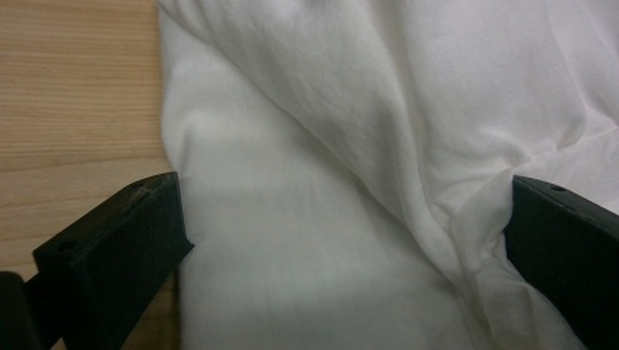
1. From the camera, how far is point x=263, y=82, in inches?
3.7
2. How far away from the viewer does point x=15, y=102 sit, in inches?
4.3
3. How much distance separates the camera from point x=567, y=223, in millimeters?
70
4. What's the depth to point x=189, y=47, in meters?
0.099
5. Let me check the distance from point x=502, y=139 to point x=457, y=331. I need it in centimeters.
5.3
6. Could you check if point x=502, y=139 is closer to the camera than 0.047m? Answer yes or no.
no
